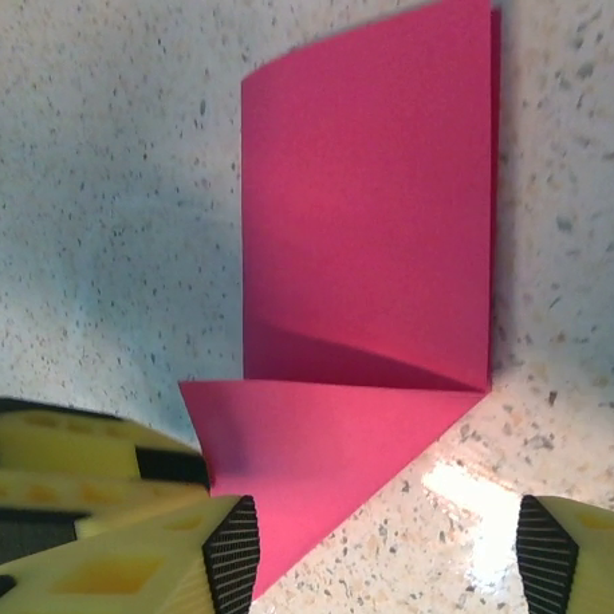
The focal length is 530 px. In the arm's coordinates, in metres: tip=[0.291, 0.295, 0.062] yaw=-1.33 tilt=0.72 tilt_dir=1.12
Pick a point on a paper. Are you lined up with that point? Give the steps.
Paper: at (370, 124)
Going straight down, the gripper lands at: (502, 452)
Gap right in the image: about -0.038 m
Gap up in the image: about 0.092 m
Image right, in the arm's axes = (cos(yaw), sin(yaw)) = (cos(-1.33), sin(-1.33)) = (0.238, -0.971)
Image up, in the arm's axes = (-sin(yaw), cos(yaw)) = (0.971, 0.238)
Move = gap right * image right + gap up * image up = -0.038 * (0.238, -0.971) + 0.092 * (0.971, 0.238) = (0.080, 0.059) m
New position = tip + move = (0.291, 0.295) + (0.080, 0.059) = (0.371, 0.354) m
Distance to move = sqrt(0.080^2 + 0.059^2) = 0.099 m
Lined up (within 0.02 m)? 0.099 >= 0.02, so no
